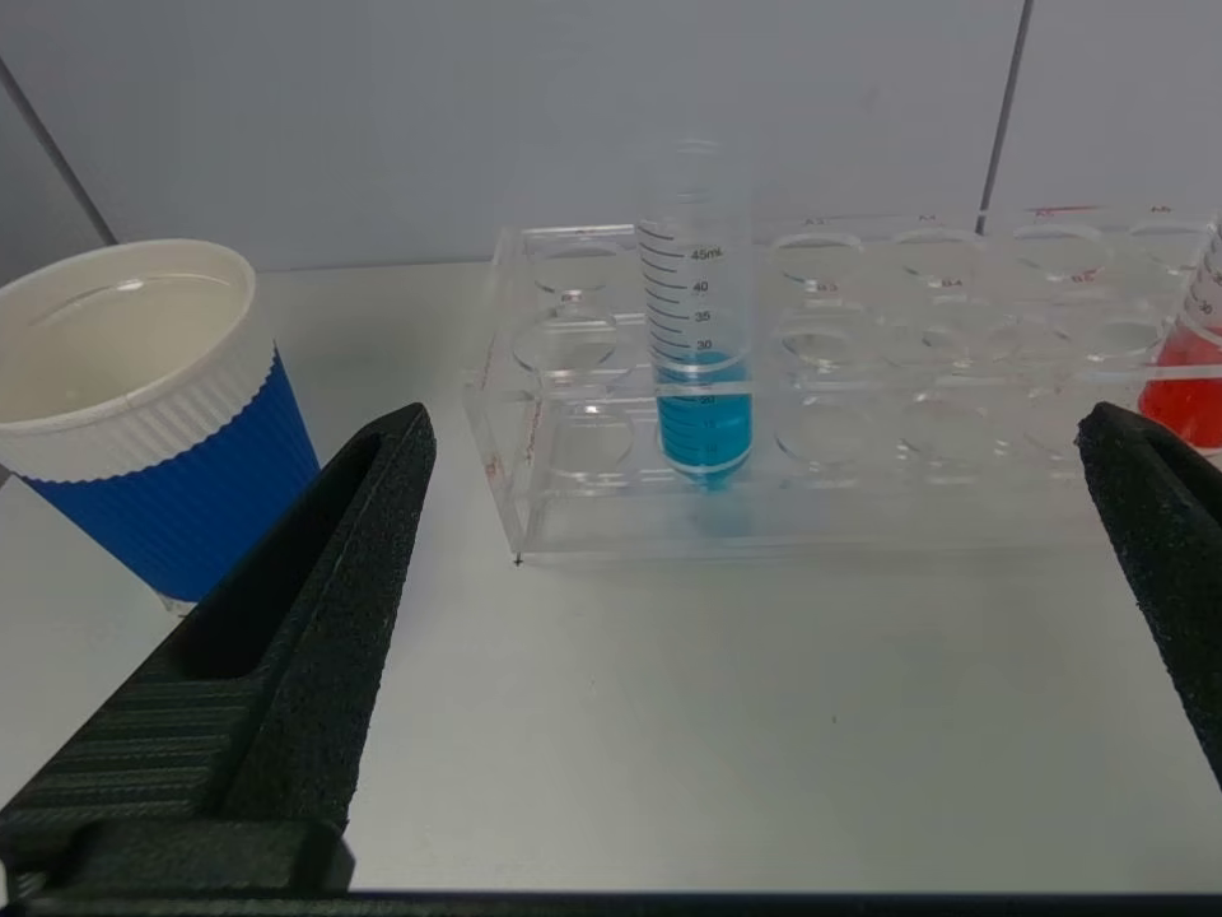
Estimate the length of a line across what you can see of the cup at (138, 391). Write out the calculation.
Actual size ≈ 8.6 cm
Edge pixels: (48, 502), (246, 260)
Size in pixels = √((246 − 48)² + (502 − 260)²) = 313 px
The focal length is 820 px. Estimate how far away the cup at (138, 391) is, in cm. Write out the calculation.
Depth = focal length × actual size / size in pixels = 820 × 8.6 / 313 = 22.5 cm
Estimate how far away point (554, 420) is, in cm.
30.8
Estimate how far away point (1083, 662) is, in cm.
24.3
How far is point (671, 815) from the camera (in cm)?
21.8
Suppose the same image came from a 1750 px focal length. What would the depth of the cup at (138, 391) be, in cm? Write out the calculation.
Depth = focal length × actual size / size in pixels = 1750 × 8.6 / 313 = 48.1 cm
